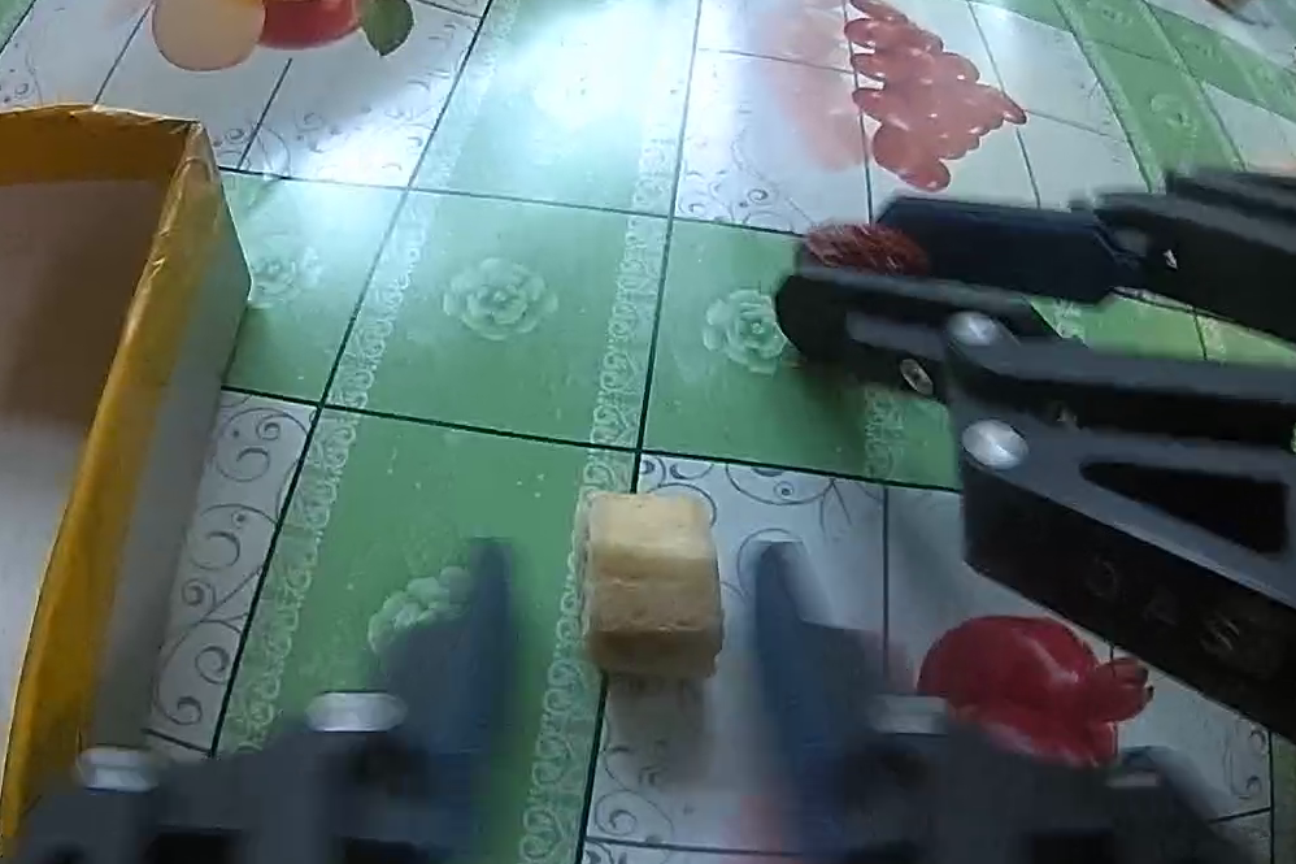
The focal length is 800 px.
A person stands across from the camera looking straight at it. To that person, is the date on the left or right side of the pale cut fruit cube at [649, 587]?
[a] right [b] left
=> [b] left
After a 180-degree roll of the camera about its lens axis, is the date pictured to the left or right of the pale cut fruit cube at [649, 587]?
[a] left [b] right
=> [a] left
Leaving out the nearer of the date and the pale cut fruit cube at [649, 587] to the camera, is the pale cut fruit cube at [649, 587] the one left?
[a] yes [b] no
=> [b] no
